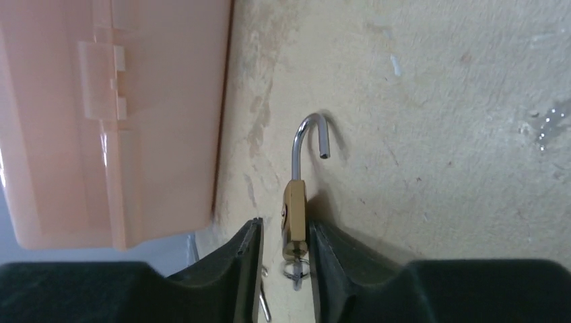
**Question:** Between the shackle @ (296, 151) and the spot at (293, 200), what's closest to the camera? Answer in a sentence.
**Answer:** The spot at (293, 200) is nearer.

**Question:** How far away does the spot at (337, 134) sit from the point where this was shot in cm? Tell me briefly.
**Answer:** Estimated at 14.0 centimetres.

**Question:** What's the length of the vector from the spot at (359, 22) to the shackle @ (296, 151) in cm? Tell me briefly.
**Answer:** Around 7.0 centimetres, point to point.

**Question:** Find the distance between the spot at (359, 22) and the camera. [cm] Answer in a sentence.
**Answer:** That's 12.4 centimetres.

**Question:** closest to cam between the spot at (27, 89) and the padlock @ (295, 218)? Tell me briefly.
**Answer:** The padlock @ (295, 218), it seems.

